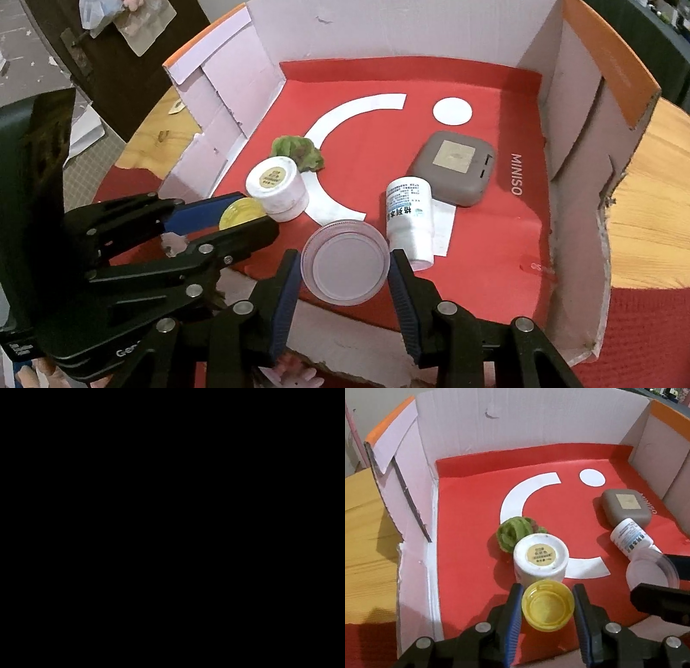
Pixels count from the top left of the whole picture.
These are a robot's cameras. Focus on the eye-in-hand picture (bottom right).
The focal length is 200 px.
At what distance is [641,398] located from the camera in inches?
7.08

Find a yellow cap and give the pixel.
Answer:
[548,609]

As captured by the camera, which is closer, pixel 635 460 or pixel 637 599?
pixel 637 599

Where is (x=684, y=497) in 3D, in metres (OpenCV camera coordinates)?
(0.189, -0.039, 0.173)

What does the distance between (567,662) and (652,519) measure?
0.17 m

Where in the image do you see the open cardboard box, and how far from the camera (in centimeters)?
(514, 405), 18.1 centimeters

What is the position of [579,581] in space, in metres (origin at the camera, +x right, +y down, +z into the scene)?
(0.047, 0.041, 0.146)

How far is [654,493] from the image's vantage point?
21.6cm

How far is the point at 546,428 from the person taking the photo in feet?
0.68

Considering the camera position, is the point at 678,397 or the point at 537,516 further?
the point at 678,397

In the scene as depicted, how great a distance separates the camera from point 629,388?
2.130 ft

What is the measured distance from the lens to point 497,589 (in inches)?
5.70

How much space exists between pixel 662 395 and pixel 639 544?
107.6 cm

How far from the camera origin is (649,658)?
52 millimetres

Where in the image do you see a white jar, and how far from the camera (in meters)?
(541, 562), 0.125 meters

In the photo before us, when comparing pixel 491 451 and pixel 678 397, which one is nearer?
pixel 491 451

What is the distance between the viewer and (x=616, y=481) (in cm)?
22.7

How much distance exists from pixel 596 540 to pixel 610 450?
5.68 inches

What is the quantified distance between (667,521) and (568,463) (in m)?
0.14

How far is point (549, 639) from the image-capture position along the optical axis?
0.12m
